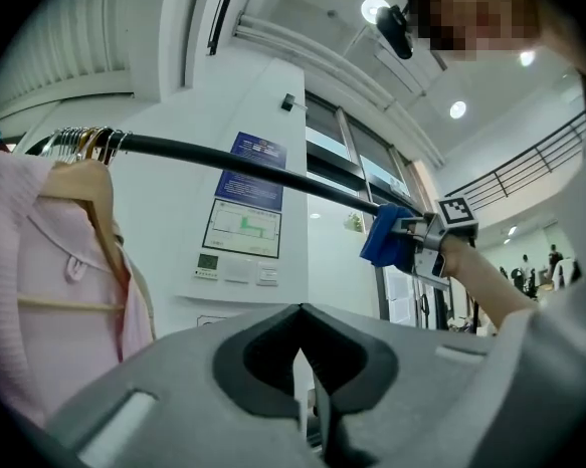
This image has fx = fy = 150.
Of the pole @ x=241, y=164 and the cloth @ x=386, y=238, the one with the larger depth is the cloth.
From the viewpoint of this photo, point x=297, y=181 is 8.8 inches away.
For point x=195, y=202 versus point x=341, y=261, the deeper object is point x=341, y=261.
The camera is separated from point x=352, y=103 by 90.3 inches.
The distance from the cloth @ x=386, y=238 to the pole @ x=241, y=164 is 11.0 inches.
